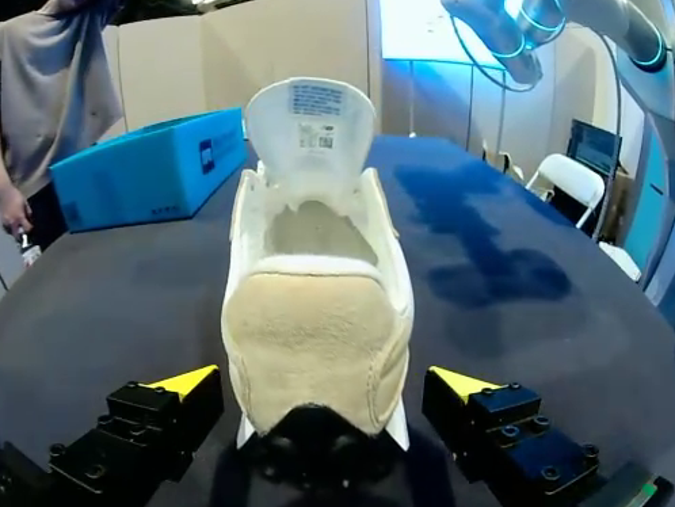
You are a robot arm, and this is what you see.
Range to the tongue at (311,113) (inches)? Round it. 6 in
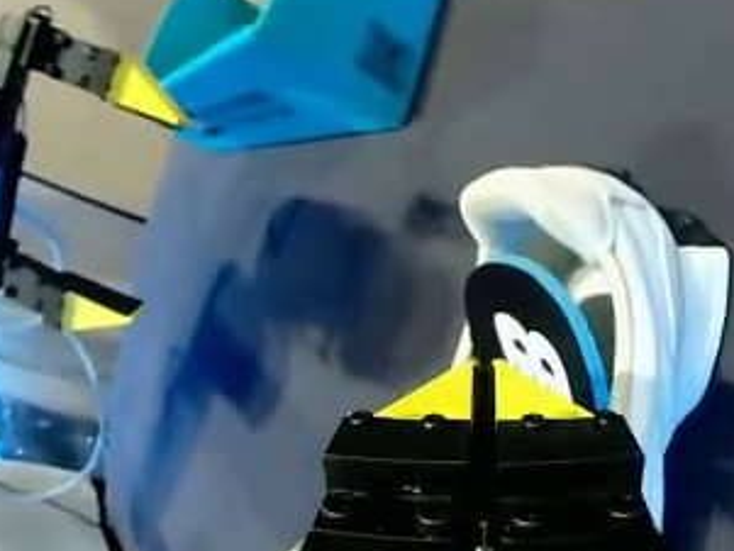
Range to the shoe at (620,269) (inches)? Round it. 6 in
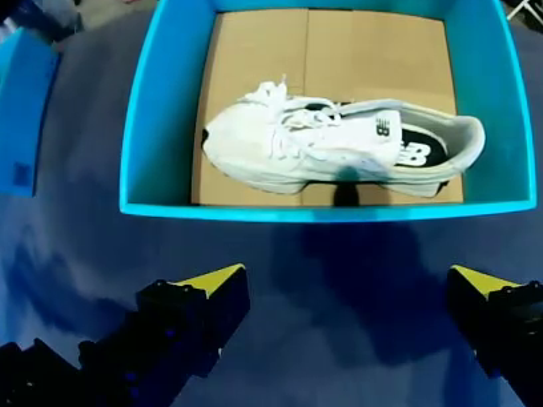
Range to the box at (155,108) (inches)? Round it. 10 in
